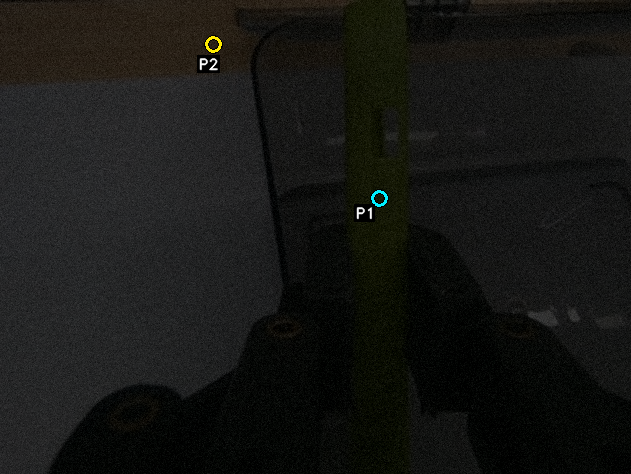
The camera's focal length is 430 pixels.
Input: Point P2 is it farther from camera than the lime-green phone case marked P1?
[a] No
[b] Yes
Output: b
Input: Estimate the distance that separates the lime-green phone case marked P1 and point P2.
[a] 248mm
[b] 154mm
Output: a
